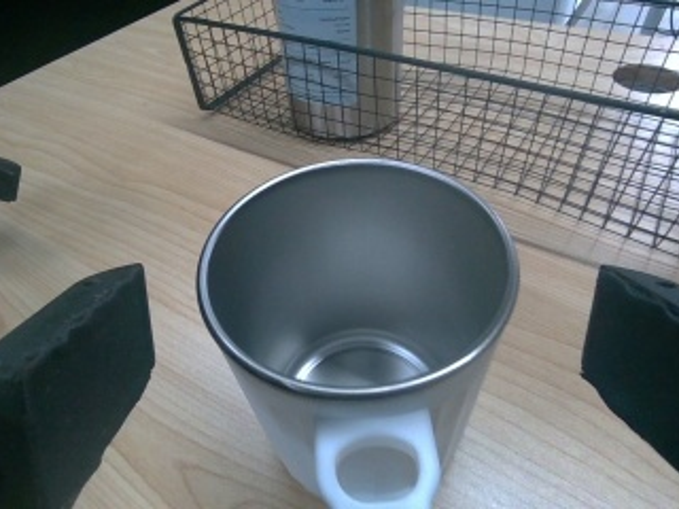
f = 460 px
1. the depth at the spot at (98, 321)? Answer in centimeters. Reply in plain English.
That's 6.9 cm.
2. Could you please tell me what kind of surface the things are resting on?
They are resting on a light surface with a wood-grain look.
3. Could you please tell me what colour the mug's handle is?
The mug's handle is white.
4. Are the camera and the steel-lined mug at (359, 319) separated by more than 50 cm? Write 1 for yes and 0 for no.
0
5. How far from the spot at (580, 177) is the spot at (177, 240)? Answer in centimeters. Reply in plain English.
Roughly 25.8 cm.
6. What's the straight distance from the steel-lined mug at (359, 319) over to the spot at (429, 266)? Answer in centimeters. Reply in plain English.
Just about 4.7 cm.
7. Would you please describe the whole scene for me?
An empty mug with a shiny metal interior stands in the foreground, between the dark jaws of a gripper. Behind it is a dark wire mesh basket, with a metallic cylindrical container that has a pale label. Everything is on a wood-grain surface.
